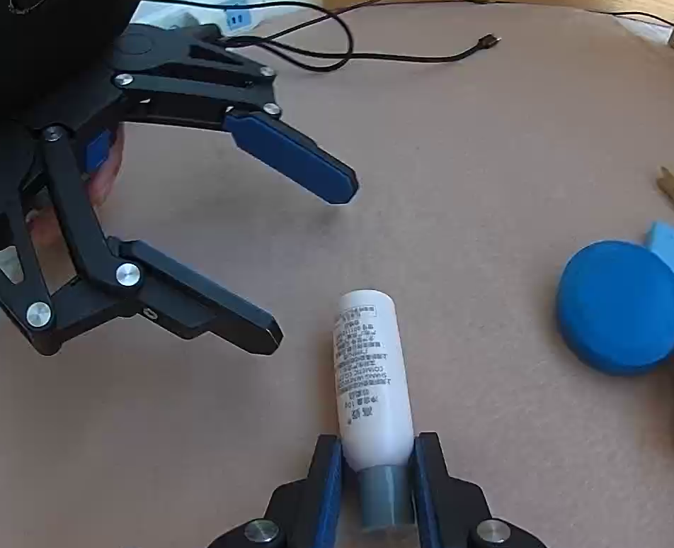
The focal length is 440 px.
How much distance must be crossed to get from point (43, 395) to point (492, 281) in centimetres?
23.4

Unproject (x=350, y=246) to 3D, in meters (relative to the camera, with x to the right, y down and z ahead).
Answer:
(0.007, -0.014, 0.215)

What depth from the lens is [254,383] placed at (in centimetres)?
17.6

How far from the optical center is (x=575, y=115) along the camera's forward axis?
10.54 inches

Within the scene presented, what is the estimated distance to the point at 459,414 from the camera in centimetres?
15.5

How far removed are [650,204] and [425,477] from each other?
8.50 inches

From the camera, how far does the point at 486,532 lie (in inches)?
2.75

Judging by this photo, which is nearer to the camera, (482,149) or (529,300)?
(529,300)

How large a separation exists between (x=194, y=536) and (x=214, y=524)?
10 millimetres

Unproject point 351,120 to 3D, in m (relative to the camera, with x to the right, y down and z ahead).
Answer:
(0.008, -0.104, 0.287)

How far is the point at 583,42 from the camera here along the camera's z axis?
1.141ft

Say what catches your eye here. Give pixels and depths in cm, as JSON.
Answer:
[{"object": "small white bottle", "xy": [371, 375], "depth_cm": 12.9}]

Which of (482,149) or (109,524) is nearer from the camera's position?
(109,524)

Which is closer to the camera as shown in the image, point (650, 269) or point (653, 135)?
point (650, 269)

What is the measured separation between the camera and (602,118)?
262mm

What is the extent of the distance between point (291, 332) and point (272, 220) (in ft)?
0.240

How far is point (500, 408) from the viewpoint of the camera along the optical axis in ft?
0.503

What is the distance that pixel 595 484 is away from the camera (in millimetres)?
126
